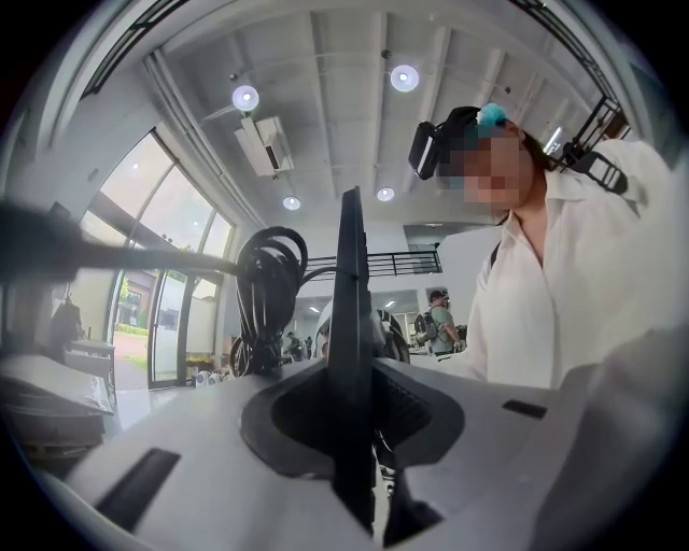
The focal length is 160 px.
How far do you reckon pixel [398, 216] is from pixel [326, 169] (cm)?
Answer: 306.5
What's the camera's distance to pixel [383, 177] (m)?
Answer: 5.147
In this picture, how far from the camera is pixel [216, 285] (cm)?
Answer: 369.0
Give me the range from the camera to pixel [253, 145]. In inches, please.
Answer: 114.1
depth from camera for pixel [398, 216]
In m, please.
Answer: 5.814
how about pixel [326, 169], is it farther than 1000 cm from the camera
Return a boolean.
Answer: False
